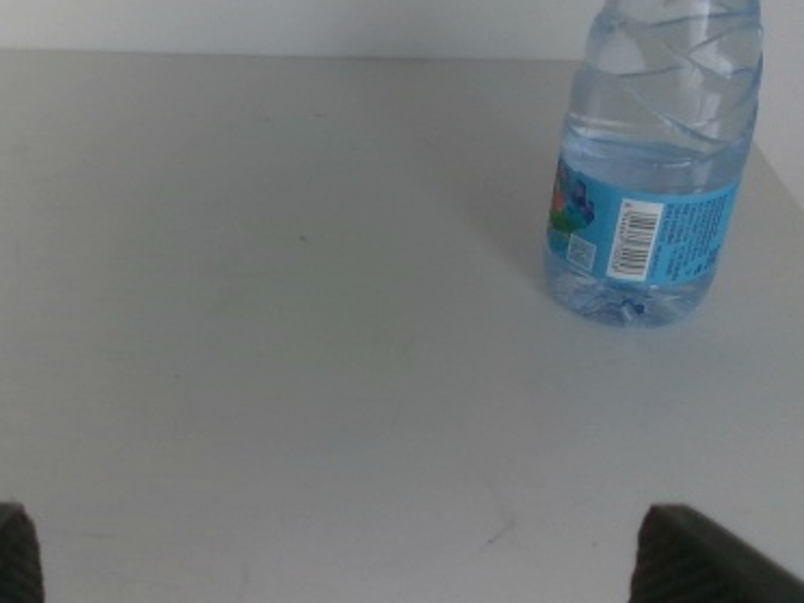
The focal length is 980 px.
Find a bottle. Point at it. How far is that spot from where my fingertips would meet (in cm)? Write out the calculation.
Where the fingertips would meet: pixel (344, 568), depth ≈ 11.9 cm
Bottle: pixel (666, 83), depth ≈ 32.7 cm
Ahead = object depth - fingertip depth = 32.7 - 11.9 = 20.8 cm
Right of the fingertips ≈ 11.9 cm
Down from the fingertips ≈ -10.6 cm
Total distance = √(ahead² + right² + down²) = √(20.8² + 11.9² + (-10.6)²) = 26.2 cm
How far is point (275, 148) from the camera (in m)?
0.530
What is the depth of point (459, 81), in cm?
60.5
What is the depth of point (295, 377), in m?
0.375
